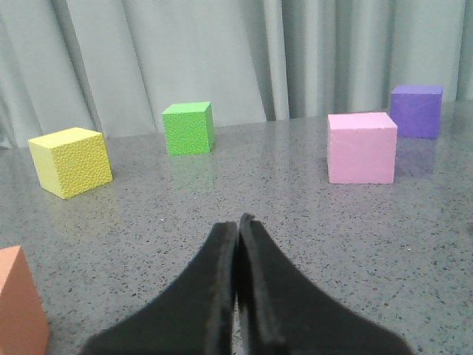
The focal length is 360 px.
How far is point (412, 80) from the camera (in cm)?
66.7
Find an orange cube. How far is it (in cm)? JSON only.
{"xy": [24, 322], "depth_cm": 18.4}
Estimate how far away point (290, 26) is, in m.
0.628
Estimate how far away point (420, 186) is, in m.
0.358
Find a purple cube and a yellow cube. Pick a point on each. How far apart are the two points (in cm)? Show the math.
Purple cube: at (416, 103), depth ~ 48.2 cm
Yellow cube: at (69, 157), depth ~ 39.7 cm
Difference in the image plane ~ 42.5 cm
Depth difference = 48.2 - 39.7 = 8.5 cm
Straight-line distance = sqrt(difference in the image plane**2 + depth difference**2) = sqrt(42.5**2 + 8.5**2) = 43.3 cm
